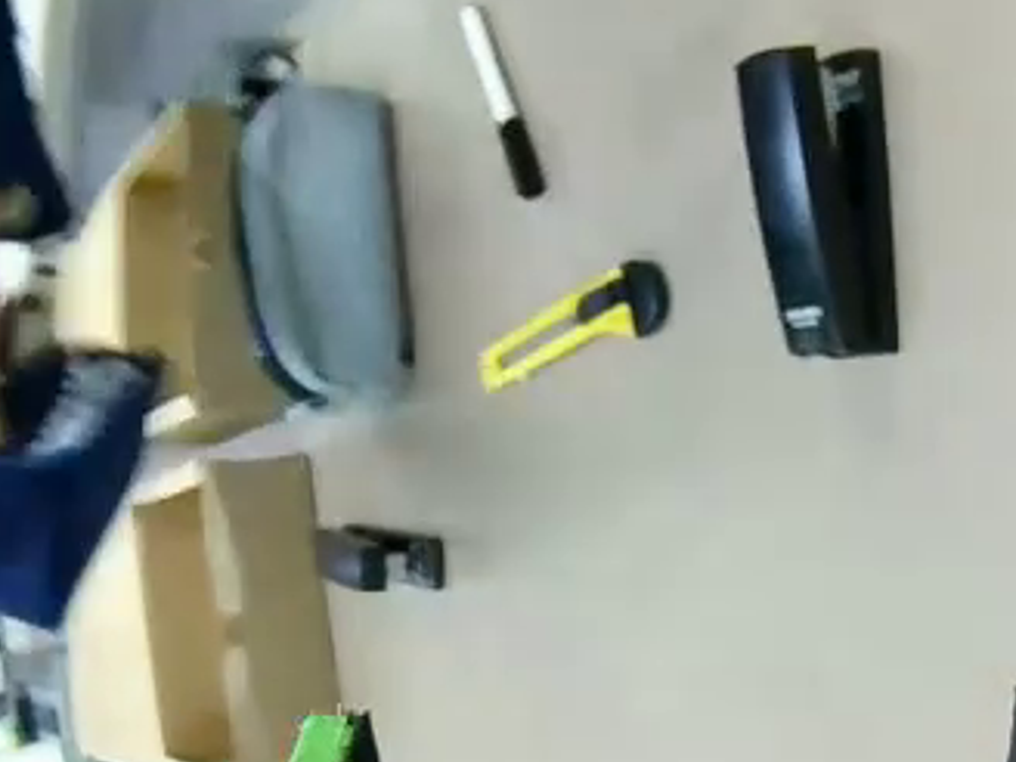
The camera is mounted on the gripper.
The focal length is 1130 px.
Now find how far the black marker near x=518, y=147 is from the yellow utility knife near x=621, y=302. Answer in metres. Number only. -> 0.121
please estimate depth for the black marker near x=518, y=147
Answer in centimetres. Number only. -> 58.7
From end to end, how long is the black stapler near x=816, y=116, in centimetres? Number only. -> 11.3
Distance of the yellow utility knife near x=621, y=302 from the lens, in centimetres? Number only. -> 53.0
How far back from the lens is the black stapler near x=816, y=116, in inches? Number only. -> 15.5
